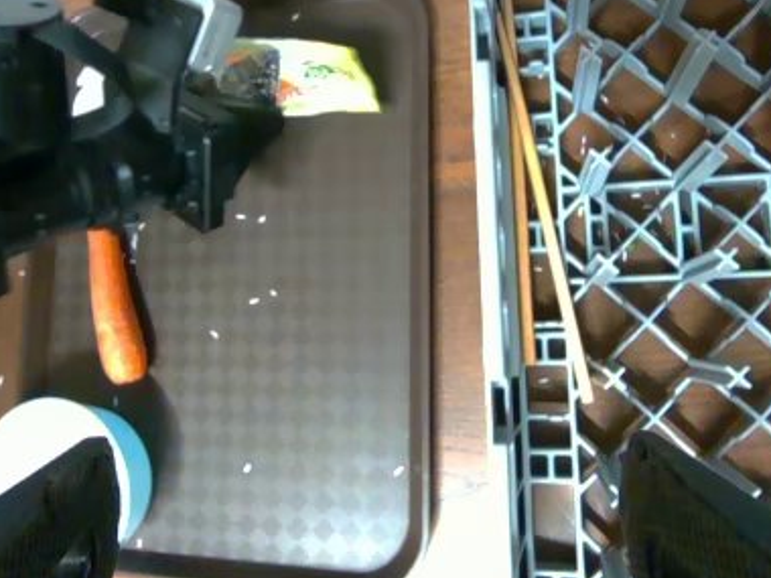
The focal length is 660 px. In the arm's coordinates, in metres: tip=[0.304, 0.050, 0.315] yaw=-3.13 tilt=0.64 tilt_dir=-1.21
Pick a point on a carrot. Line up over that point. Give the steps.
Carrot: at (120, 339)
Where the gripper would land: (494, 398)
Offset right in the image ≈ -0.254 m
Offset up in the image ≈ 0.030 m
Image right, in the arm's axes = (cos(yaw), sin(yaw)) = (cos(-3.13), sin(-3.13)) = (-1.000, -0.012)
Image up, in the arm's axes = (-sin(yaw), cos(yaw)) = (0.012, -1.000)
Move = offset right × image right + offset up × image up = -0.254 × (-1.000, -0.012) + 0.030 × (0.012, -1.000) = (0.254, -0.027) m
Target = tip + move = (0.304, 0.050) + (0.254, -0.027) = (0.558, 0.023) m
Distance to move = √(0.254² + (-0.027)²) = 0.255 m
Lined up to begin with (within 0.02 m)? 0.255 ≥ 0.02, so no
